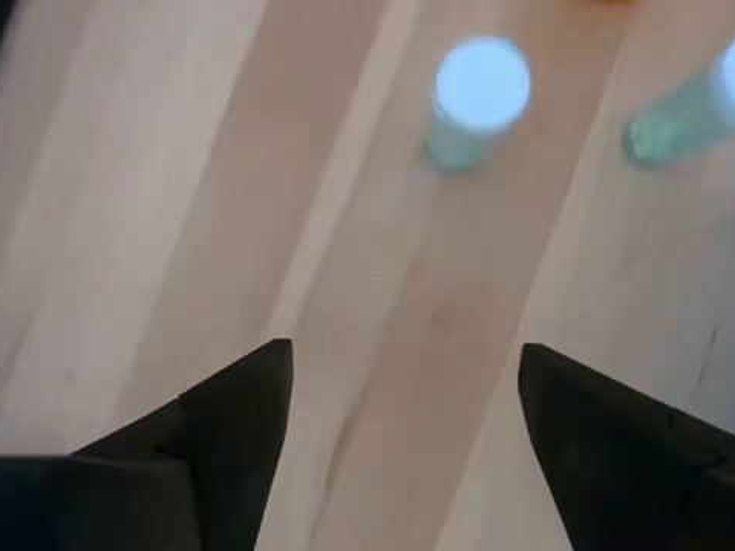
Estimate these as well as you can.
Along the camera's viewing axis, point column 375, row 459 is 18.9 cm out.
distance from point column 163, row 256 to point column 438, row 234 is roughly 10.7 cm
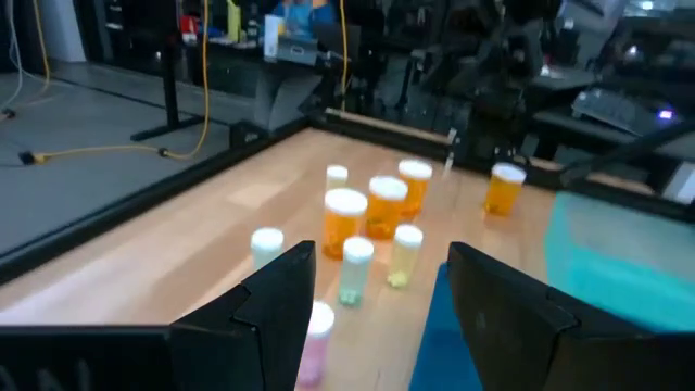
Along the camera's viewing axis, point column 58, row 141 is 245.3 cm out.
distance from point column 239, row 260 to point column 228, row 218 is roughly 8.0 cm
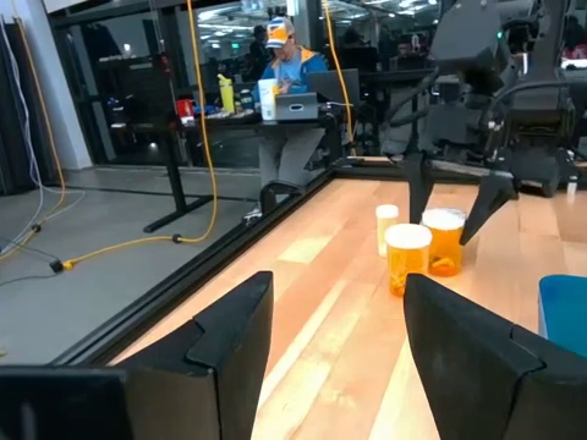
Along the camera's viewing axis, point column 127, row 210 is 348.3 cm out.
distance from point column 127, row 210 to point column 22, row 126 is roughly 161.1 cm
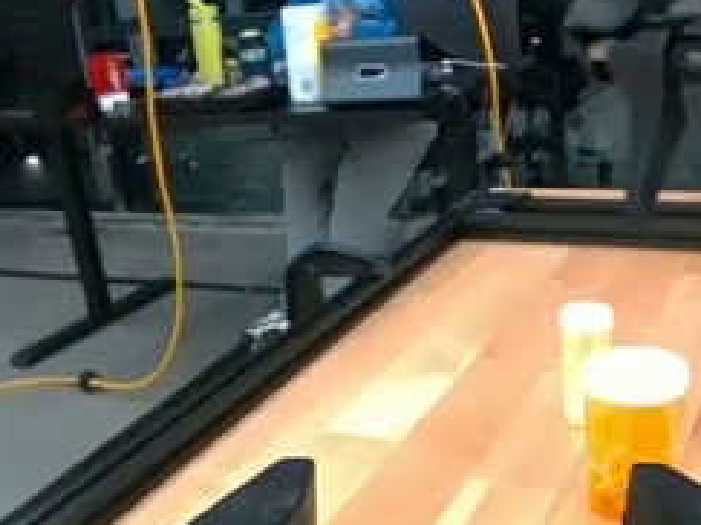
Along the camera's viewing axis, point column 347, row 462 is 46.6 cm out.
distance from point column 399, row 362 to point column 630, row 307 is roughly 16.8 cm
